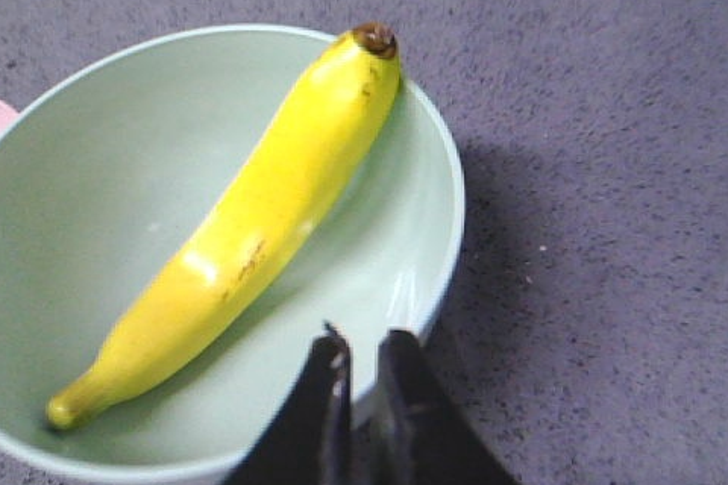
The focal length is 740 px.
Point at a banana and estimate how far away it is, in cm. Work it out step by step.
Position in the image: (334, 111)
Edges: (111, 405), (394, 39)
Size in pixels = sqrt((394 - 111)**2 + (405 - 39)**2) = 463 px
Actual size ~ 17.8 cm
Depth = focal length * actual size / size in pixels = 740 * 17.8 / 463 = 28.4 cm
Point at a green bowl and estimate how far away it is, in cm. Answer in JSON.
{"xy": [111, 167], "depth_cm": 34.6}
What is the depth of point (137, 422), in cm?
29.0
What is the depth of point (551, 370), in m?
0.312
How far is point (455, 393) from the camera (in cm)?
31.2
